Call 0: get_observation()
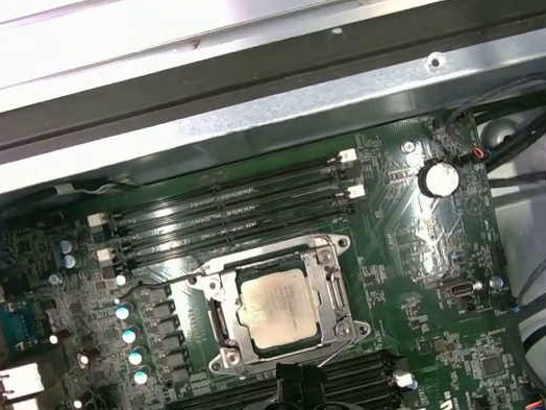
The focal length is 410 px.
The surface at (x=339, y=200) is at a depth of ten inches.
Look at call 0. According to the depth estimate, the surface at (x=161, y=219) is ten inches from the camera.
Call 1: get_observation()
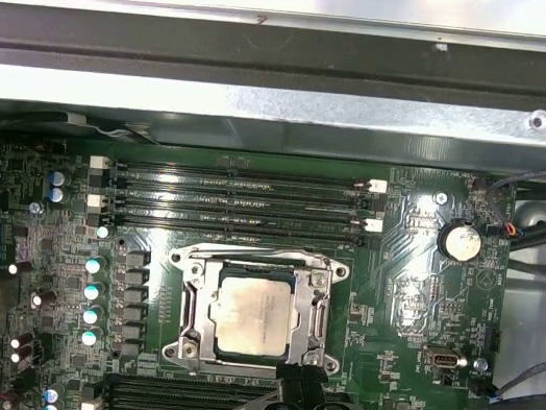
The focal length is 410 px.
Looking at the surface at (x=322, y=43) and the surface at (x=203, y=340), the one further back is the surface at (x=203, y=340).
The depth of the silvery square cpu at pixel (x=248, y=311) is nine inches.
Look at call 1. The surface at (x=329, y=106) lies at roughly three inches from the camera.
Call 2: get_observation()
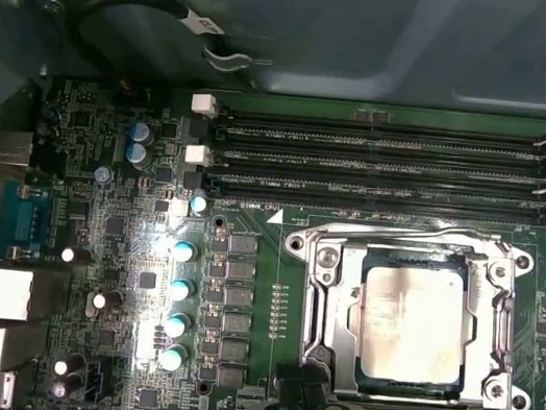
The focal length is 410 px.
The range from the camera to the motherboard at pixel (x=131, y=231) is seven inches.
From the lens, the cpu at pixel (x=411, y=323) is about six inches away.
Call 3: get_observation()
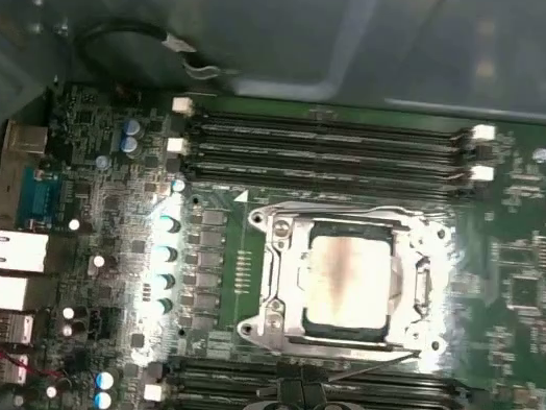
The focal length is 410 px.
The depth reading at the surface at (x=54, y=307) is eight inches.
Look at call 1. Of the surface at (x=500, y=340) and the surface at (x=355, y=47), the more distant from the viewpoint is the surface at (x=500, y=340).
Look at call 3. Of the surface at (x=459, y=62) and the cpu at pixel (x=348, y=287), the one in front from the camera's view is the surface at (x=459, y=62).
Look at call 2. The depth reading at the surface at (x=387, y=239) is seven inches.
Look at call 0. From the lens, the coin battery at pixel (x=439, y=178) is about ten inches away.
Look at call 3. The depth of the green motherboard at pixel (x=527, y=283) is eight inches.
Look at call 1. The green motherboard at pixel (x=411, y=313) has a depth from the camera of nine inches.
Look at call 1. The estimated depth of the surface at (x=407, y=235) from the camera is nine inches.
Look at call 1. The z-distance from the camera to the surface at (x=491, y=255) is nine inches.
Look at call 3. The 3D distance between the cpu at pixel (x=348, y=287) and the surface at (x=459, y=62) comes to four inches.
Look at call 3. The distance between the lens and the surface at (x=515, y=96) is eight inches.
